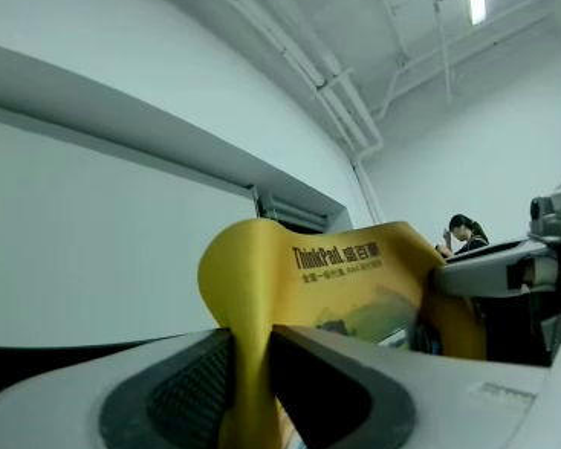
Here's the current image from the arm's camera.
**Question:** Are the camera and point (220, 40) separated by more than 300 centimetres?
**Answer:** No

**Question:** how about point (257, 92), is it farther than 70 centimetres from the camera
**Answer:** Yes

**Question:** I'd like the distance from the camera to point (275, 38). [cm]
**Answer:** Around 126.5 centimetres

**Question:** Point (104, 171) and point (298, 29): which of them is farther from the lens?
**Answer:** Point (298, 29)

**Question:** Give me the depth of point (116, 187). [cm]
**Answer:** Around 50.9 centimetres

